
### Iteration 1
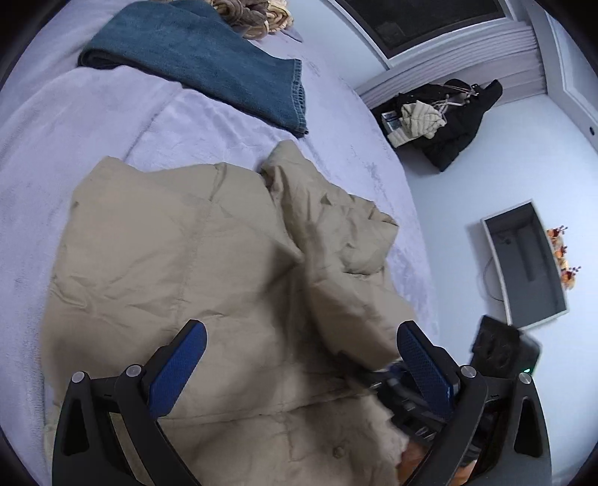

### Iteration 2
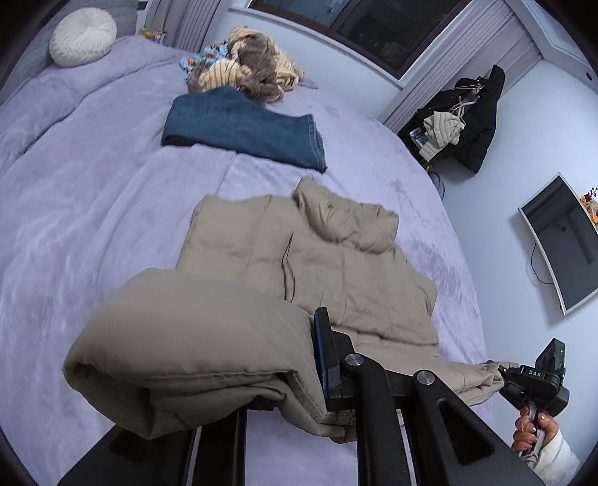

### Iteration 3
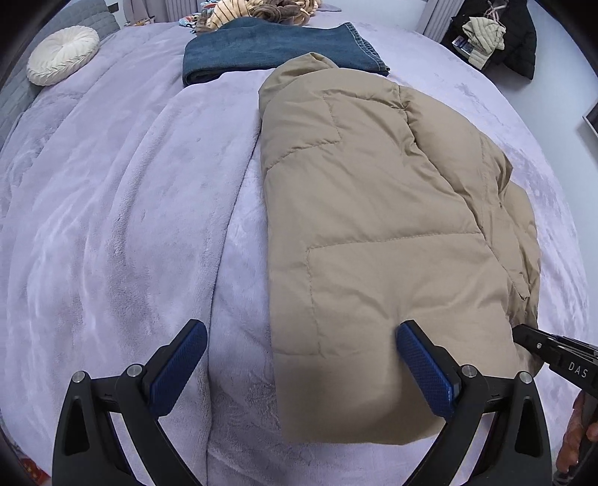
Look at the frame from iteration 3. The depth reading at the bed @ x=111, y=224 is 175 millimeters.
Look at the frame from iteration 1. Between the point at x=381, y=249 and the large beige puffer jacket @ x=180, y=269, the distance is 282 millimeters.
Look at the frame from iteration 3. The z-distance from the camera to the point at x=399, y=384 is 91 millimeters.
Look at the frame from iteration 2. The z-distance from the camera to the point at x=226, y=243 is 326 millimeters.
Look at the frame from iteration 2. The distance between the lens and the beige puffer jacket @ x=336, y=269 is 383 millimeters.
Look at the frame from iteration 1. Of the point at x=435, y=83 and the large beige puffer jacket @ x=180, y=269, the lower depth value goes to the large beige puffer jacket @ x=180, y=269.
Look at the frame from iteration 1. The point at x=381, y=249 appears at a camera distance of 336 millimeters.
